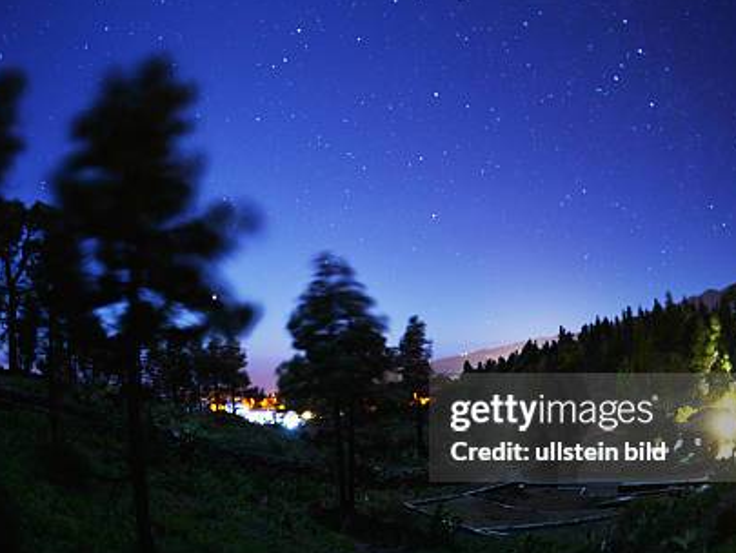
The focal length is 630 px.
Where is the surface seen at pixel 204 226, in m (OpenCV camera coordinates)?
(-3.99, -1.21, 15.21)

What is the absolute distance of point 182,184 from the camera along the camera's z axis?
1504 centimetres

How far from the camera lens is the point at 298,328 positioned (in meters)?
29.6

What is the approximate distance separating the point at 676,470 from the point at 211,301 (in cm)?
3725

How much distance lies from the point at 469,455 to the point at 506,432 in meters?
7.07

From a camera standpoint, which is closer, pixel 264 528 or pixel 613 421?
pixel 264 528

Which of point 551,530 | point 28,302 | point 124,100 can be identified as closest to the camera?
point 124,100

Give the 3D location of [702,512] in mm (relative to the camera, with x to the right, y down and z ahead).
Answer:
(9319, 6605, 18040)

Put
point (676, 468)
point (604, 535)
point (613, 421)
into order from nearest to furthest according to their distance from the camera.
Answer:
1. point (604, 535)
2. point (676, 468)
3. point (613, 421)

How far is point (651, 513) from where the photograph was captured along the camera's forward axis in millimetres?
20564

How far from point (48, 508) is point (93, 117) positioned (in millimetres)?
10658

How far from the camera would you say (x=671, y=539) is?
15224 mm

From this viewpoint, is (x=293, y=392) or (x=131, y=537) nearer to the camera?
(x=131, y=537)

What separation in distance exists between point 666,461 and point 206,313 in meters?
40.5

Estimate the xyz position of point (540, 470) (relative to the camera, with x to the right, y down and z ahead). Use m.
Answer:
(12.51, 14.15, 46.40)

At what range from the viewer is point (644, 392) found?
70.9 m

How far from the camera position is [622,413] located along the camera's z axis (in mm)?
57559

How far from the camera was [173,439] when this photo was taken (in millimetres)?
31838

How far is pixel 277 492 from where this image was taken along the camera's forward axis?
30.1 m

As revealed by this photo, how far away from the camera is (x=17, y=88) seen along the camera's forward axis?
15.0 metres

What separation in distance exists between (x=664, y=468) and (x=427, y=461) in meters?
18.6

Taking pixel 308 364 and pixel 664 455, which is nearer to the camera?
pixel 308 364

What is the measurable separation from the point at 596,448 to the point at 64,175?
4769cm
